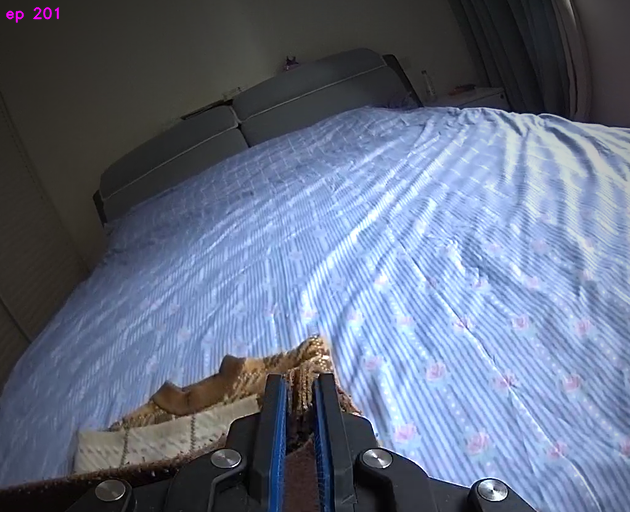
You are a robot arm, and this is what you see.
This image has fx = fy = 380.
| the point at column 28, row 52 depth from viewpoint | 175.0 centimetres. |
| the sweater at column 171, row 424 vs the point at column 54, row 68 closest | The sweater at column 171, row 424. |
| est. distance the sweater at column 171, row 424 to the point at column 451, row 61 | 255.7 centimetres. |
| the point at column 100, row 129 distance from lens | 204.5 centimetres. |
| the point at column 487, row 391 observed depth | 30.1 centimetres. |
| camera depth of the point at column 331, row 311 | 48.3 centimetres. |
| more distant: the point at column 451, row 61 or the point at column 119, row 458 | The point at column 451, row 61. |
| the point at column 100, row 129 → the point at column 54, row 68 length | 60.4 centimetres. |
